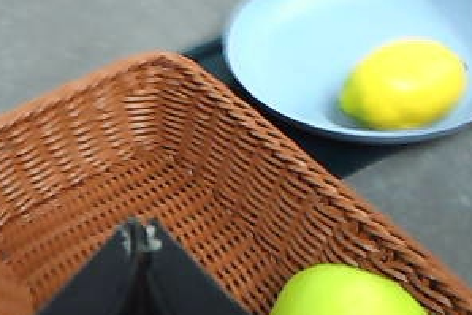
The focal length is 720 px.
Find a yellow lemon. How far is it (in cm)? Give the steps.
Position in the image: (407, 83)
Edges: (346, 83), (466, 83)
Size in the image = 466 - 346 = 120 px
Real size ≈ 7.3 cm
Depth = focal length * real size / size in the image = 720 * 7.3 / 120 = 43.8 cm
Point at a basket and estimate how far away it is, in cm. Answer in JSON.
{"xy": [18, 197], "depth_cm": 45.3}
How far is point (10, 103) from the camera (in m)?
0.549
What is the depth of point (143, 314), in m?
0.114
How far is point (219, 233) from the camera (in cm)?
42.6
